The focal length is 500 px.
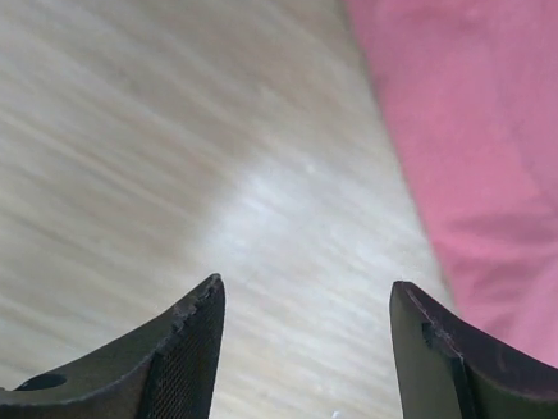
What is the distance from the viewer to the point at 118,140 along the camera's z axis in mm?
231

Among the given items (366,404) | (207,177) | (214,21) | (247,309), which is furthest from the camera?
(366,404)

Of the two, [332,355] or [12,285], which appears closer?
[12,285]

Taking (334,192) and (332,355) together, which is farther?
(332,355)

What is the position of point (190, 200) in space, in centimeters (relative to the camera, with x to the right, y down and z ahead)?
(-4.2, -0.4, 24.3)

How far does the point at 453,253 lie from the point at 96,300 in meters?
0.19

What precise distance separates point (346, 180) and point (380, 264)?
2.02 inches

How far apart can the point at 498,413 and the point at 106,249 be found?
21.8 centimetres

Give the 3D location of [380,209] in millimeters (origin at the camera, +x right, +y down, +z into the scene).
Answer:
(51, 0, 249)

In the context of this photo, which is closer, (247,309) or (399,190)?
(399,190)

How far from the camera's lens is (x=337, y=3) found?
0.21 m

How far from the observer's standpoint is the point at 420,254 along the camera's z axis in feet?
0.85

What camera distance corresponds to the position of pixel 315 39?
218 mm

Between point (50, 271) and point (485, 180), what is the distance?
0.22m

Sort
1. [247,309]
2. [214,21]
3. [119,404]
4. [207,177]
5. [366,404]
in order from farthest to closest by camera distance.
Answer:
[366,404] > [247,309] > [207,177] > [214,21] > [119,404]

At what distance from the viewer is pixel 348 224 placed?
25.1cm

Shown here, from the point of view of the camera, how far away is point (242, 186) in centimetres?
24.1

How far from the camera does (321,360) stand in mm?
282

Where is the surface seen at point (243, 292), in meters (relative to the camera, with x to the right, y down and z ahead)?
(-0.018, 0.043, 0.263)

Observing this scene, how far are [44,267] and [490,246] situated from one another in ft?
0.74

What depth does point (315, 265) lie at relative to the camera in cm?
25.9

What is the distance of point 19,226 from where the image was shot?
244 millimetres

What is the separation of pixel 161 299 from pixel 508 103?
19.7cm
